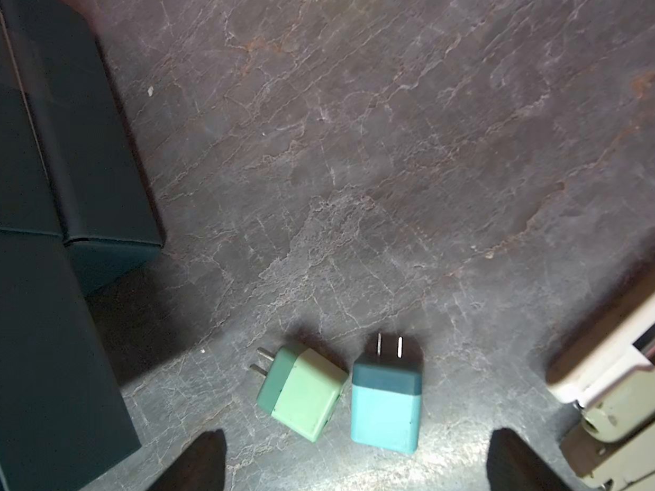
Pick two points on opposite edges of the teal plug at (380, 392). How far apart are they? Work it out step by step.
Actual size ~ 4.0 cm
Edge pixels: (351, 391), (420, 395)
Size in pixels = sqrt((420 - 351)**2 + (395 - 391)**2) = 69 px
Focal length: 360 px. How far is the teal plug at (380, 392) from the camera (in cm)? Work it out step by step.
Depth = focal length * actual size / size in pixels = 360 * 4.0 / 69 = 20.9 cm
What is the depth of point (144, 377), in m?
0.281
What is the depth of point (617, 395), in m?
0.174
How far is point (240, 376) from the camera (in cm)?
26.0
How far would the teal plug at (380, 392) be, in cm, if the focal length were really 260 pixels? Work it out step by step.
Depth = focal length * actual size / size in pixels = 260 * 4.0 / 69 = 15.1 cm
